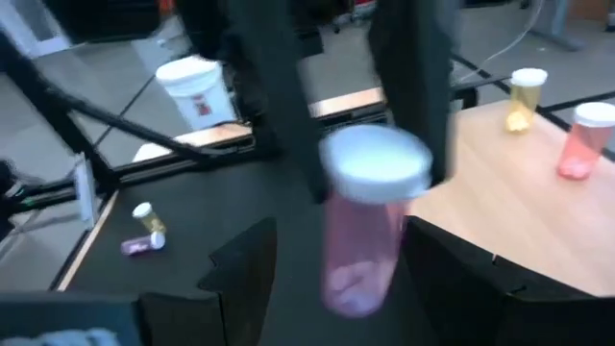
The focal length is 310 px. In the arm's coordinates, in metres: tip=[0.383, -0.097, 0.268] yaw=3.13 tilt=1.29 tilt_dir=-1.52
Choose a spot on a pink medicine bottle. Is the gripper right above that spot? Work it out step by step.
Pink medicine bottle: at (367, 231)
Spot straight below the gripper: (339, 227)
Gap right in the picture ~ 0.009 m
Gap up in the picture ~ -0.019 m
Picture right, in the arm's axes = (cos(yaw), sin(yaw)) = (cos(3.13), sin(3.13)) = (-1.000, 0.012)
Picture up, in the arm's axes = (-sin(yaw), cos(yaw)) = (-0.012, -1.000)
Move = gap right * picture right + gap up * picture up = 0.009 * (-1.000, 0.012) + (-0.019) * (-0.012, -1.000) = (-0.009, 0.019) m
Target = tip + move = (0.383, -0.097) + (-0.009, 0.019) = (0.374, -0.078) m
Distance to move = sqrt((-0.009)**2 + 0.019**2) = 0.021 m
Lined up (within 0.02 m)? 0.021 >= 0.02, so no
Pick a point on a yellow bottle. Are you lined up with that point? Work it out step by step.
Yellow bottle: at (524, 98)
Spot straight below the gripper: (339, 227)
Gap right in the picture ~ 0.188 m
Gap up in the picture ~ 0.212 m
Picture right, in the arm's axes = (cos(yaw), sin(yaw)) = (cos(3.13), sin(3.13)) = (-1.000, 0.012)
Picture up, in the arm's axes = (-sin(yaw), cos(yaw)) = (-0.012, -1.000)
Move = gap right * picture right + gap up * picture up = 0.188 * (-1.000, 0.012) + 0.212 * (-0.012, -1.000) = (-0.191, -0.210) m
Target = tip + move = (0.383, -0.097) + (-0.191, -0.210) = (0.192, -0.307) m
Distance to move = sqrt((-0.191)**2 + (-0.210)**2) = 0.284 m
Lined up (within 0.02 m)? 0.284 >= 0.02, so no
